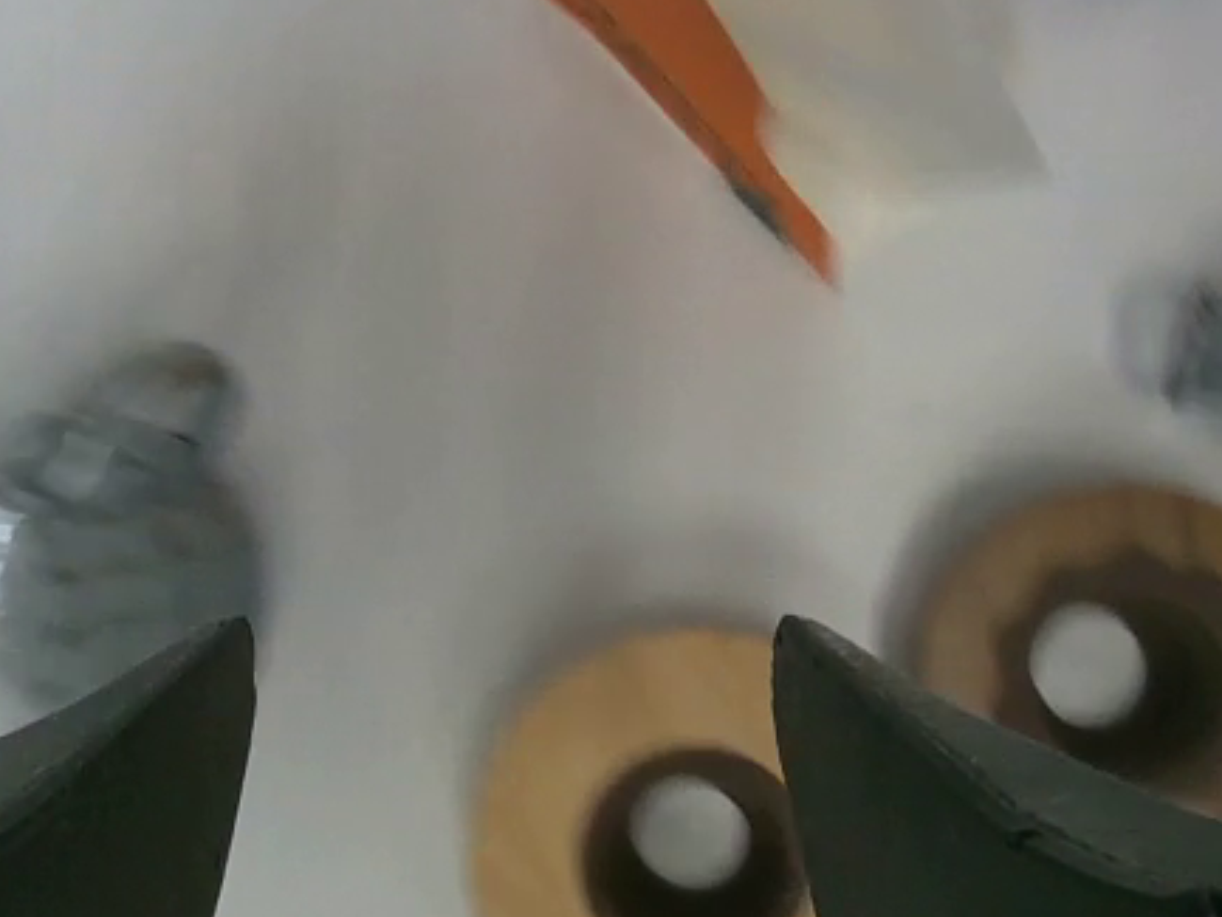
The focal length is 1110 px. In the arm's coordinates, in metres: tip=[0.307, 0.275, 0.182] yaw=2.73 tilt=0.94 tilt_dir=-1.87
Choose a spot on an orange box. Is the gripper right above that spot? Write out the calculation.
Orange box: pixel (658, 12)
Where the gripper would land: (606, 606)
Gap right in the picture ≈ 0.019 m
Gap up in the picture ≈ 0.132 m
Picture right, in the arm's axes = (cos(yaw), sin(yaw)) = (cos(2.73), sin(2.73)) = (-0.916, 0.400)
Picture up, in the arm's axes = (-sin(yaw), cos(yaw)) = (-0.400, -0.916)
Move = gap right · picture right + gap up · picture up = 0.019 · (-0.916, 0.400) + 0.132 · (-0.400, -0.916) = (-0.070, -0.113) m
Goal = tip + move = (0.307, 0.275) + (-0.070, -0.113) = (0.237, 0.162) m
Distance to move = √((-0.070)² + (-0.113)²) = 0.133 m
Lined up (within 0.02 m)? 0.133 ≥ 0.02, so no
